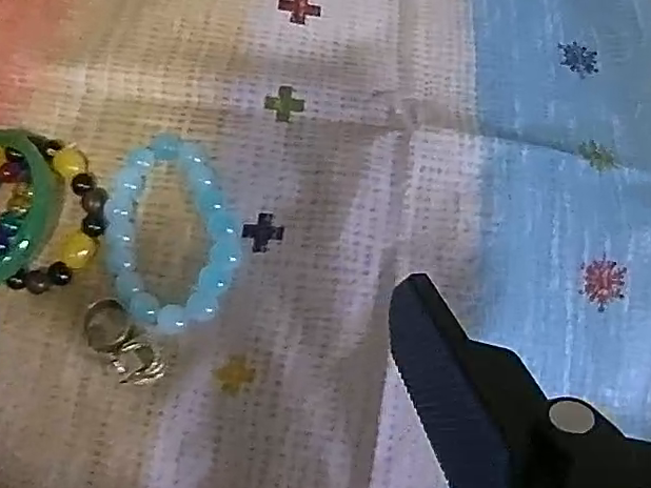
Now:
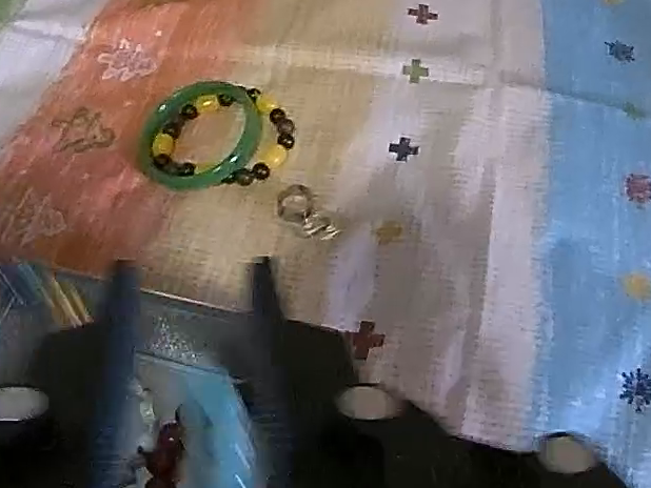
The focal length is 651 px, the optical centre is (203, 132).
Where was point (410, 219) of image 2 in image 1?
[268, 351]
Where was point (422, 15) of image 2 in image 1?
[299, 9]
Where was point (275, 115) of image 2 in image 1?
[79, 183]
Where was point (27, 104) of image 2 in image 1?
out of view
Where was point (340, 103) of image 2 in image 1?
[174, 159]
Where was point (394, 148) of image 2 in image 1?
[250, 232]
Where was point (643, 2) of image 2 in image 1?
out of view
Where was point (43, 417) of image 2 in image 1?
on the gripper
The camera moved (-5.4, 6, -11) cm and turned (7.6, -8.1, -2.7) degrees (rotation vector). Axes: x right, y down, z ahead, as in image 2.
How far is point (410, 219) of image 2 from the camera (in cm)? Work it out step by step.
In image 1: (268, 351)
Lens distortion: too large to triangulate
Depth ≈ 30.3 cm
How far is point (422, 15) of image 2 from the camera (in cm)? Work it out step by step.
In image 1: (299, 9)
Lens distortion: too large to triangulate
Depth ≈ 39.3 cm
